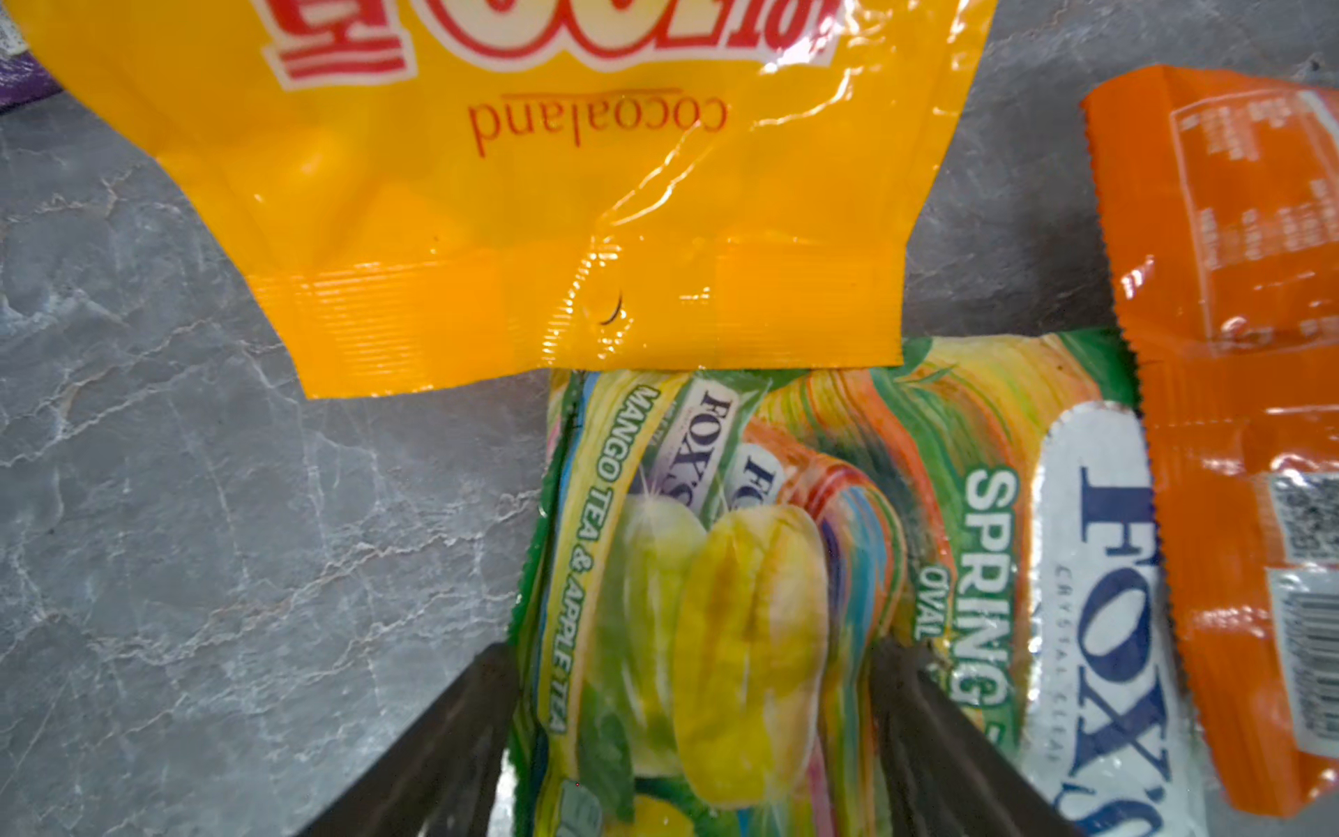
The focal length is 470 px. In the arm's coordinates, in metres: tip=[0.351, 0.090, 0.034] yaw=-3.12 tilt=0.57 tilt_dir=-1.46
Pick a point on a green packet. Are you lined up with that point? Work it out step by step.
Green packet: pixel (774, 518)
Going straight down, the gripper lands at: (682, 672)
Offset right in the image ≈ 0.018 m
Offset up in the image ≈ 0.030 m
Image right, in the arm's axes = (cos(yaw), sin(yaw)) = (cos(-3.12), sin(-3.12)) = (-1.000, -0.022)
Image up, in the arm's axes = (-sin(yaw), cos(yaw)) = (0.022, -1.000)
Move = offset right × image right + offset up × image up = 0.018 × (-1.000, -0.022) + 0.030 × (0.022, -1.000) = (-0.017, -0.030) m
New position = tip + move = (0.351, 0.090) + (-0.017, -0.030) = (0.334, 0.060) m
Distance to move = √((-0.017)² + (-0.030)²) = 0.034 m
Lined up (within 0.02 m)? 0.034 ≥ 0.02, so no
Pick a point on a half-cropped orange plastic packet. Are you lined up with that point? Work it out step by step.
Half-cropped orange plastic packet: pixel (1215, 149)
Going straight down, the gripper lands at: (682, 672)
Offset right in the image ≈ 0.103 m
Offset up in the image ≈ 0.095 m
Image right, in the arm's axes = (cos(yaw), sin(yaw)) = (cos(-3.12), sin(-3.12)) = (-1.000, -0.022)
Image up, in the arm's axes = (-sin(yaw), cos(yaw)) = (0.022, -1.000)
Move = offset right × image right + offset up × image up = 0.103 × (-1.000, -0.022) + 0.095 × (0.022, -1.000) = (-0.101, -0.097) m
New position = tip + move = (0.351, 0.090) + (-0.101, -0.097) = (0.250, -0.007) m
Distance to move = √((-0.101)² + (-0.097)²) = 0.140 m
Lined up (within 0.02 m)? 0.140 ≥ 0.02, so no
